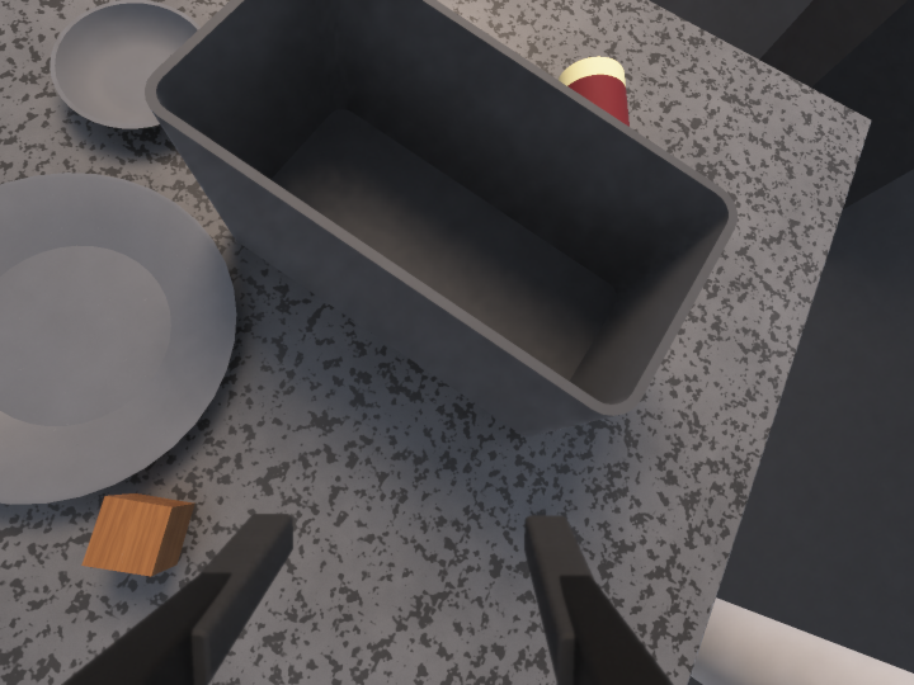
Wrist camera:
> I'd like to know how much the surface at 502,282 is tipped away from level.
0°
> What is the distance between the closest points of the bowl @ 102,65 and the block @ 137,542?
23.5cm
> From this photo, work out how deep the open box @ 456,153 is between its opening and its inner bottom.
13.0cm
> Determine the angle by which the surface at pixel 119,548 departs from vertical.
90°
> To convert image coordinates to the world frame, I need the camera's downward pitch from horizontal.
74°
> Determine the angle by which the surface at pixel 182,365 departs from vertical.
69°
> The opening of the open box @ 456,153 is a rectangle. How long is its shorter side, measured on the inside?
12.5cm
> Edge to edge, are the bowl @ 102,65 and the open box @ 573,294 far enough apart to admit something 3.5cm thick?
yes
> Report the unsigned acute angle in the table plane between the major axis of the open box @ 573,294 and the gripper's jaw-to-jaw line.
33°
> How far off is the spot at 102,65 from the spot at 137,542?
32.9cm
